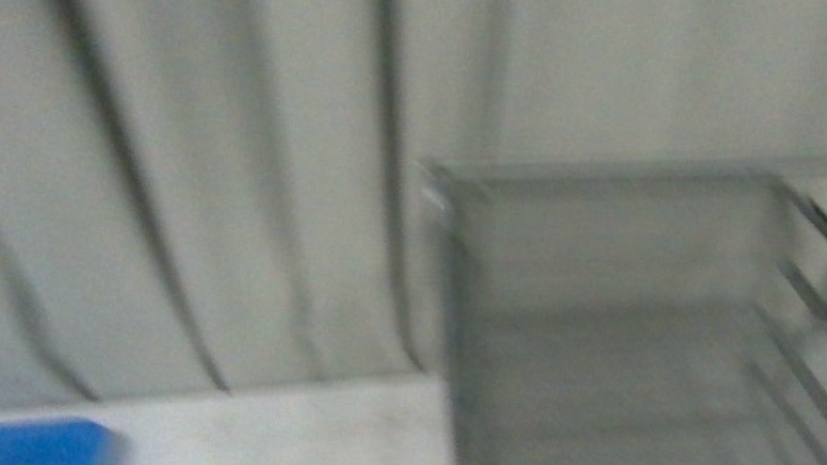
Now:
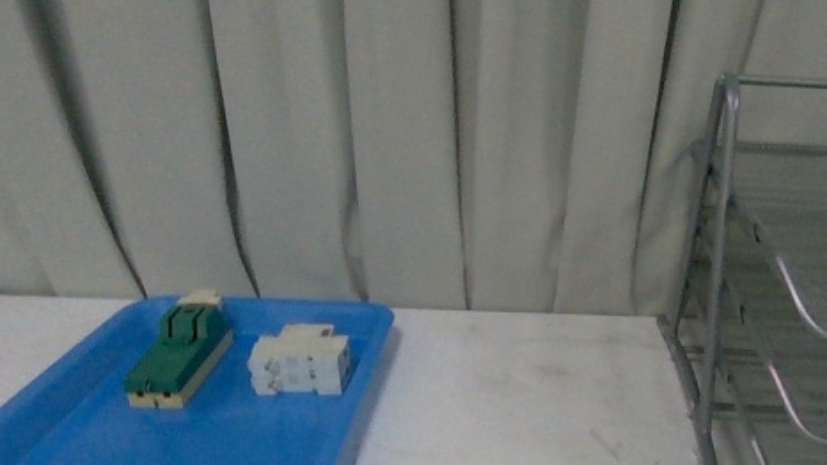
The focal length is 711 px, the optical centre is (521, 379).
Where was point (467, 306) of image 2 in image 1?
[221, 389]
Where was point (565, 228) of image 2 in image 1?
[309, 305]
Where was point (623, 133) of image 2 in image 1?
[353, 199]
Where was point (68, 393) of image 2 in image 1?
out of view
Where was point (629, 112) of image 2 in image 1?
[353, 175]
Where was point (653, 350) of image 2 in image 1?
[437, 434]
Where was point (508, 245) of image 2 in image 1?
[246, 328]
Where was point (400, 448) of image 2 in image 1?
out of view
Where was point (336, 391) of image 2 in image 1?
out of view
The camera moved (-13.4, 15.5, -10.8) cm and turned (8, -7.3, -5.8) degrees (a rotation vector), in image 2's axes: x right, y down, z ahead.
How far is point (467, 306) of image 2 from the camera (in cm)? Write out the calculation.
Same point in image 1: (221, 389)
Lens distortion: small
Without the rotation = (221, 389) rotated by (-8, 7.3, 5.8) degrees = (316, 461)
Parallax in y = 461 − 306 = 155 px
Pixels from centre = 461 − 379 = 82 px
Depth = (focal length × move down − pixels from centre × move ahead) / parallax = (711 × 15.5 − 82 × (-10.8)) / 155 = (11020.5 − (-885.6)) / 155 = 11906.1 / 155 = 76.8 cm
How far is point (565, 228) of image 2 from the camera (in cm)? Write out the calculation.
Same point in image 1: (309, 305)
Lens distortion: small
Without the rotation = (309, 305) rotated by (-8, 7.3, 5.8) degrees = (409, 389)
Parallax in y = 389 − 228 = 161 px
Pixels from centre = 389 − 379 = 10 px
Depth = (focal length × move down − pixels from centre × move ahead) / parallax = (711 × 15.5 − 10 × (-10.8)) / 161 = (11020.5 − (-108)) / 161 = 11128.5 / 161 = 69.1 cm
